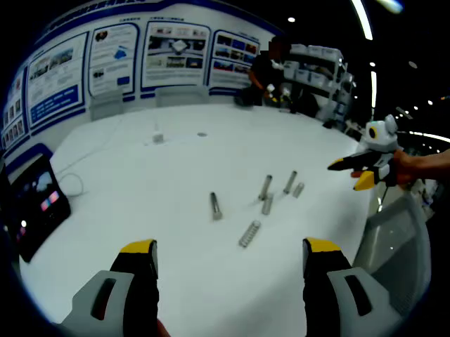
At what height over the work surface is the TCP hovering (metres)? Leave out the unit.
0.098

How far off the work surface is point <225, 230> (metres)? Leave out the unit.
0.000

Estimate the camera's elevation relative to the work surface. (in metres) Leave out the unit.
0.211

